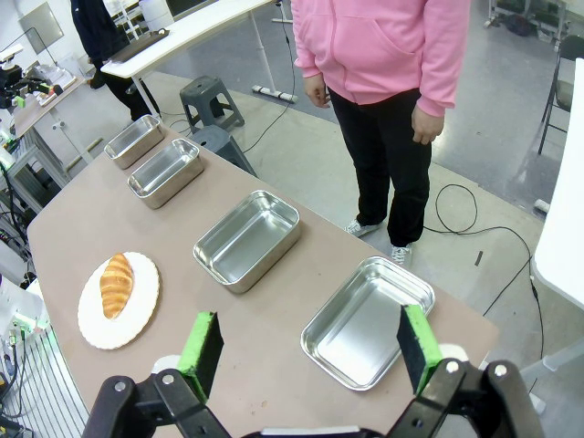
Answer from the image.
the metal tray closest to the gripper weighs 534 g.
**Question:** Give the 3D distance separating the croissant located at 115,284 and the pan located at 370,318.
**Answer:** 0.5 m

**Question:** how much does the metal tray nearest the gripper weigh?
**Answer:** 534 g

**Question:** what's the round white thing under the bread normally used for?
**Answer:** it's a plate, used for serving or holding food.

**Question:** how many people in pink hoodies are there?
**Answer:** just one

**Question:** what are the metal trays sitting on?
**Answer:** a brown tabletop

